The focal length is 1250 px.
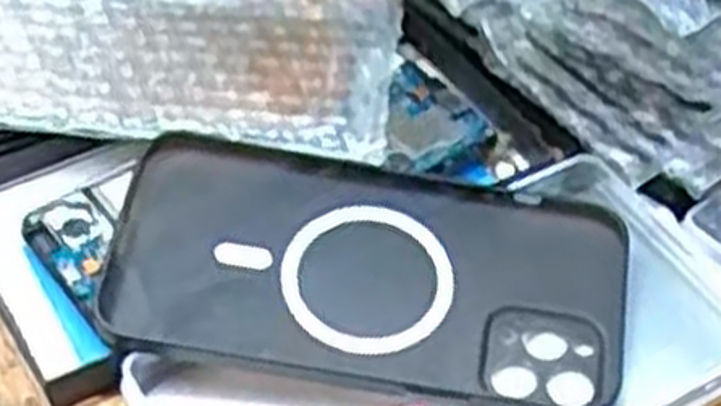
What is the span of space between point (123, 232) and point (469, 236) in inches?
4.38

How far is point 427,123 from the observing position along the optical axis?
43.9 cm

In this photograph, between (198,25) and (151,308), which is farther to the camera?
(198,25)

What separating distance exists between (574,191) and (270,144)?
0.105m

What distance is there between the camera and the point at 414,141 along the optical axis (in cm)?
43.4

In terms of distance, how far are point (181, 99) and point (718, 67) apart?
17.9cm

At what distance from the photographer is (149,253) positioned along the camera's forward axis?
39.9 cm

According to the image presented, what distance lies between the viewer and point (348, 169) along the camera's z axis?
1.380 ft

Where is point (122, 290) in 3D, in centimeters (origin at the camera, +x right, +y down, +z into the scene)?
(-7.5, 2.7, 39.2)

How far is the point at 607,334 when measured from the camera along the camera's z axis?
39.4 cm

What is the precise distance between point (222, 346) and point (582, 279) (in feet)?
0.384

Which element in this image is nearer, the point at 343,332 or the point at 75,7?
the point at 343,332

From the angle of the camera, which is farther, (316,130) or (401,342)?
(316,130)

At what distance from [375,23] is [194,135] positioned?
86mm

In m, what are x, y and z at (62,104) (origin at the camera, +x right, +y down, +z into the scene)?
(-0.102, -0.034, 0.434)

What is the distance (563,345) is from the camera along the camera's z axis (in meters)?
0.391

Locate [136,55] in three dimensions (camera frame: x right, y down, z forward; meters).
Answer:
(-0.080, -0.052, 0.450)

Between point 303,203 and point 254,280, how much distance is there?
32mm

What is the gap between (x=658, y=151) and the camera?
401mm

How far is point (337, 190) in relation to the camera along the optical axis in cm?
41.4

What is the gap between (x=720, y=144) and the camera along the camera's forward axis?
389mm
